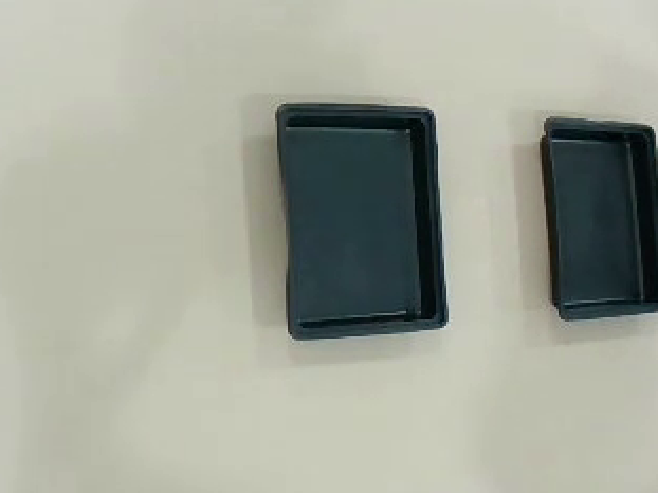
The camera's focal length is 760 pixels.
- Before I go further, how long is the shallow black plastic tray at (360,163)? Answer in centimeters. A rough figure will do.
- My estimate is 19 centimetres.
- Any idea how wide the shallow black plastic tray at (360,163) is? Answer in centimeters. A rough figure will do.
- About 13 centimetres, judging by the image.
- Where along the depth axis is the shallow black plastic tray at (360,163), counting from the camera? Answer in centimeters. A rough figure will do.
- 65 centimetres from the camera.
